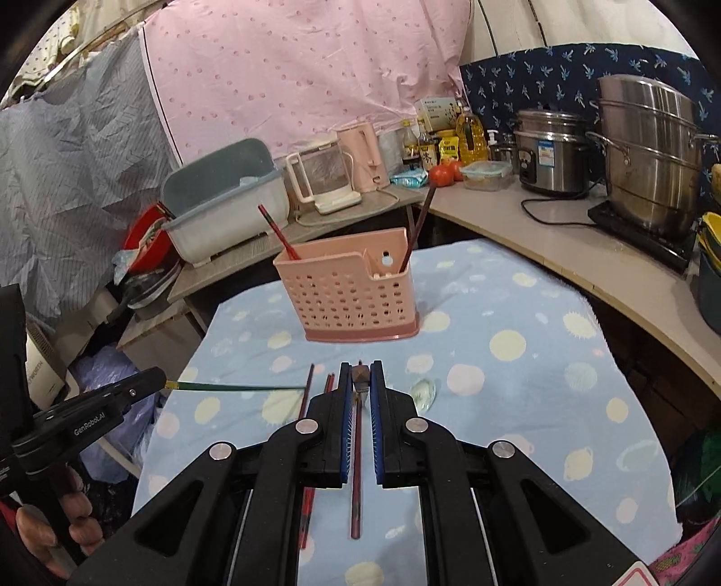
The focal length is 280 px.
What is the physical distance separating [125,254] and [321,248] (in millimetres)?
872

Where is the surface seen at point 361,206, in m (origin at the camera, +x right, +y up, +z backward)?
(-0.003, 0.291, -0.805)

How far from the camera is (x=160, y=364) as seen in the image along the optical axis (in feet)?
2.569

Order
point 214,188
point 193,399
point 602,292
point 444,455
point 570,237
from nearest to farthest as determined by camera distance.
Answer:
1. point 444,455
2. point 602,292
3. point 193,399
4. point 570,237
5. point 214,188

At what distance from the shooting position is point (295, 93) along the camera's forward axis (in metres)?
0.798

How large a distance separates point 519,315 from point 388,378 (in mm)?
219

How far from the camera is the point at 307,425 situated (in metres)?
0.076

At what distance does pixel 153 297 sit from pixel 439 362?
0.878m

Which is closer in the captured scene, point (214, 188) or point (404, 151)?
point (214, 188)

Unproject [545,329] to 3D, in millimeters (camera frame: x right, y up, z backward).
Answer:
(261, -37, -338)

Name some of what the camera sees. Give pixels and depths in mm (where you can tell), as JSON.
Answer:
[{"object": "rice cooker", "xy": [549, 153], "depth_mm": 556}, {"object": "steel steamer pot", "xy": [648, 153]}, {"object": "brown chopstick", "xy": [357, 466], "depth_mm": 260}, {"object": "green chopstick", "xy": [235, 388], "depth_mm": 392}, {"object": "red chopstick", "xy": [277, 232], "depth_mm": 410}, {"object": "pink perforated utensil holder", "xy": [346, 293], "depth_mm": 379}]

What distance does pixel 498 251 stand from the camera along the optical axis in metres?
0.545

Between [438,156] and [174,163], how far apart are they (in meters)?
1.038

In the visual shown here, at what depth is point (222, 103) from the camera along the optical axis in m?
0.714

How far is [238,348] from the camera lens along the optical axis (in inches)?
19.04

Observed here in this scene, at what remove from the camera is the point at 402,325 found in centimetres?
40.1

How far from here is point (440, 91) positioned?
0.999m

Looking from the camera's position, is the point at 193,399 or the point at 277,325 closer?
the point at 193,399
